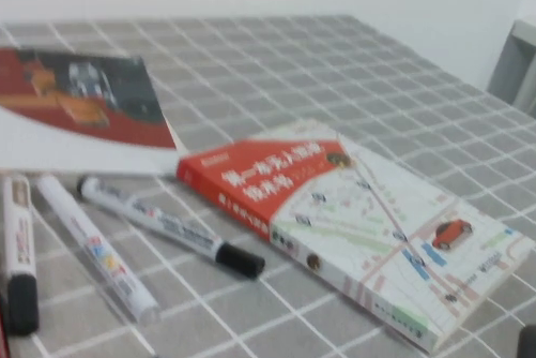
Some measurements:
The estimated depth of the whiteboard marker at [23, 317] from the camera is 14 in.
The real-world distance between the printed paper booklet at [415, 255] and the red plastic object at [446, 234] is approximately 2 in.
